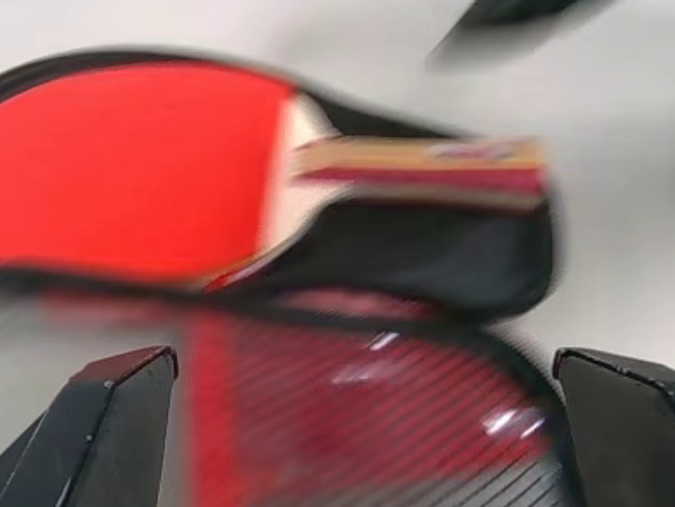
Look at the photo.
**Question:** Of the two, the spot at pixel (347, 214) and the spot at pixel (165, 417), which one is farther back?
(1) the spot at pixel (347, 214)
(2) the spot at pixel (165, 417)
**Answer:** (1) the spot at pixel (347, 214)

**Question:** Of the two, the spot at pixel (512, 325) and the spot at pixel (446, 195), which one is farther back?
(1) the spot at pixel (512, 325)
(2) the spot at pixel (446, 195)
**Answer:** (2) the spot at pixel (446, 195)

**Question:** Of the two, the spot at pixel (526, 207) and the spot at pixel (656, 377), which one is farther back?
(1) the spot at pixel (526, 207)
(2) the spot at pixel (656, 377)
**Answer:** (1) the spot at pixel (526, 207)

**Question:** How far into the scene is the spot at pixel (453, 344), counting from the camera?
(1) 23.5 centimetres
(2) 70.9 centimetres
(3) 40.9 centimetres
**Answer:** (1) 23.5 centimetres

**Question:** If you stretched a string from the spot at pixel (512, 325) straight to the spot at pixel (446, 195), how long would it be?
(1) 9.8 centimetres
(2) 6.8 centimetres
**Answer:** (2) 6.8 centimetres

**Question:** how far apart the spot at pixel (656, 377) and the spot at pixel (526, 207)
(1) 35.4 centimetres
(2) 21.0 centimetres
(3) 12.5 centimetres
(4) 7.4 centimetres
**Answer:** (2) 21.0 centimetres

